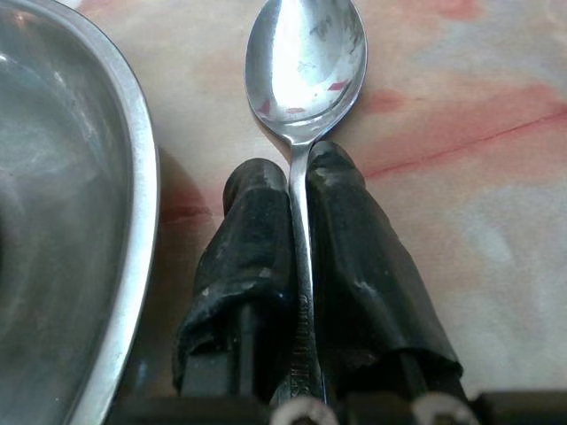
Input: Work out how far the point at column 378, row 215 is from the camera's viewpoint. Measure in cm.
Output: About 6.8 cm.
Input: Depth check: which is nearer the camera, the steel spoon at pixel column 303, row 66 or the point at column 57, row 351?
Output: The point at column 57, row 351, it seems.
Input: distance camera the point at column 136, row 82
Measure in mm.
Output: I'd estimate 80 mm.
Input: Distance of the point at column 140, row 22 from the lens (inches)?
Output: That's 6.0 in.
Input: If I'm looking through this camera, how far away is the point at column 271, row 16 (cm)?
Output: 12.3 cm from the camera.
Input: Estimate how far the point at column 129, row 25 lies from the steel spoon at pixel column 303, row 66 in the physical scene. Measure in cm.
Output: 8.5 cm
